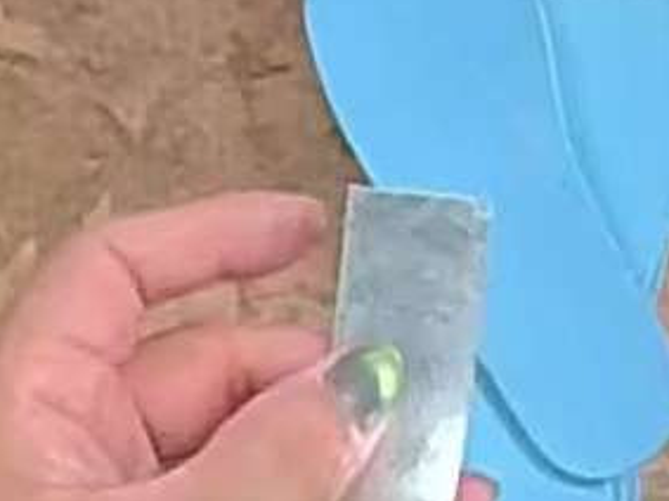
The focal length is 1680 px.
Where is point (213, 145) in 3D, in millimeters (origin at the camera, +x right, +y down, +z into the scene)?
(-49, -43, 691)

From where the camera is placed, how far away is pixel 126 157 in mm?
694

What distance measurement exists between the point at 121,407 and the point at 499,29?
1.189 feet

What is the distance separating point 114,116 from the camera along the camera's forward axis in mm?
698

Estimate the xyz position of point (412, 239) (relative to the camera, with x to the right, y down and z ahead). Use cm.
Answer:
(1.4, -0.2, 31.0)

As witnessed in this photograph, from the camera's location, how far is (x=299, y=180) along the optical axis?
0.69m

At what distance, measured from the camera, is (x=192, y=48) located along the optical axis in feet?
2.30

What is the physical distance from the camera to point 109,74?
702 millimetres

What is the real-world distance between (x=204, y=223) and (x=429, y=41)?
0.34 meters

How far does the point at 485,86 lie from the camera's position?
24.66 inches

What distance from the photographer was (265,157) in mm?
687

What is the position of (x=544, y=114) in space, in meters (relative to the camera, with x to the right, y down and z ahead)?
(0.078, -0.050, 0.617)

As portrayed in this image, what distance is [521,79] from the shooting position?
2.042 feet

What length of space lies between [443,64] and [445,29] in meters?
0.01

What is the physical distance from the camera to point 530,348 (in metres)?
0.61
